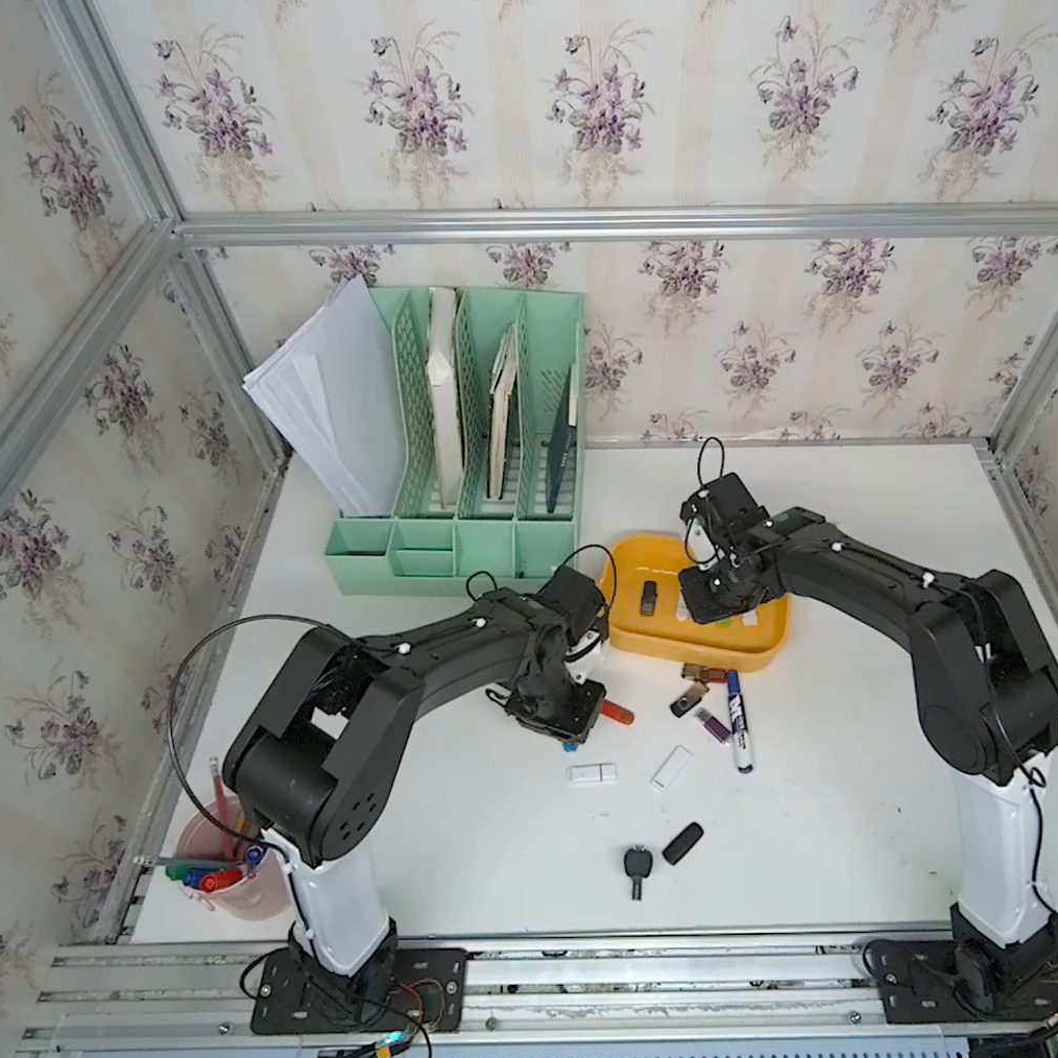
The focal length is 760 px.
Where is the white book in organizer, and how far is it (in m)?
(449, 451), 1.044 m
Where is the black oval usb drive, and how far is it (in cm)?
(683, 841), 83.5 cm
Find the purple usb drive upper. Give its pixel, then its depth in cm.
(710, 723), 92.7 cm
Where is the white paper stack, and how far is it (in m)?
(330, 386), 0.965 m
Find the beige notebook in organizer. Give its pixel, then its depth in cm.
(504, 368), 102.7 cm
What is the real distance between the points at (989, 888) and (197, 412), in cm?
108.2
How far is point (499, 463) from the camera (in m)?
1.097
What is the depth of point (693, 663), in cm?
96.2
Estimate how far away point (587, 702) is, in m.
0.833
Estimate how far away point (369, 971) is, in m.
0.648
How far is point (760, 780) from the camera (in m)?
0.891
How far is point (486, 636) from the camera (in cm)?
62.4
